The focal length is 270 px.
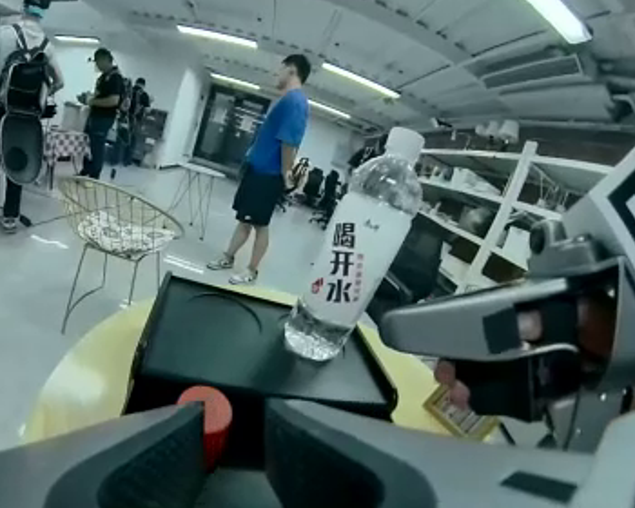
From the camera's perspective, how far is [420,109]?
4.536 m

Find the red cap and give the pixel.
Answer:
(214, 407)

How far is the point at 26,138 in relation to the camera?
0.935m

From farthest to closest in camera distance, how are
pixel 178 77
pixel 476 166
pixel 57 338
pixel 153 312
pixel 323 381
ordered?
pixel 178 77 > pixel 476 166 > pixel 57 338 > pixel 323 381 > pixel 153 312

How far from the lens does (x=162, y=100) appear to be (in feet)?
13.108

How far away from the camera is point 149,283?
1476mm

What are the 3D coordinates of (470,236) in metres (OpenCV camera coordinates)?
(1.505, -0.173, 2.685)

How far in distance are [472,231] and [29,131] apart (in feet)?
12.262

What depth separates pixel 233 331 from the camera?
24.6 cm

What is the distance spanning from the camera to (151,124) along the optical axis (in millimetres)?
4034

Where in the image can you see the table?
(75,349)

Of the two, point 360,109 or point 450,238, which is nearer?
point 450,238

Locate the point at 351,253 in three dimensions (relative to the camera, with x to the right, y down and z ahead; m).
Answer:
(0.028, -0.001, 0.232)

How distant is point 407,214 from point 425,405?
0.323 meters

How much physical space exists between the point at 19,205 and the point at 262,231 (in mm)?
1842

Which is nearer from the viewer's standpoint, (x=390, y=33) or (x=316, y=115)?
(x=390, y=33)

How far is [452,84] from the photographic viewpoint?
3.427m

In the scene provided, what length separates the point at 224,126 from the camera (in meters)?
4.602

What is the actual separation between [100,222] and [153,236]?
244 mm
